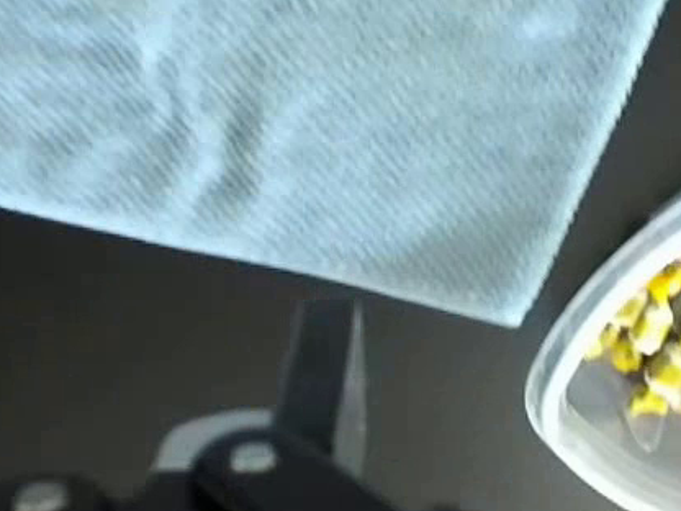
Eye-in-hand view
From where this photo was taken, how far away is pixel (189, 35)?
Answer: 45.6 cm
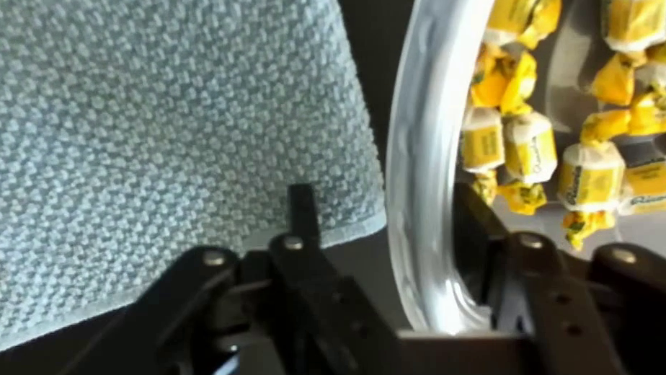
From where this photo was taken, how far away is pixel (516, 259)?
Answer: 12.7 cm
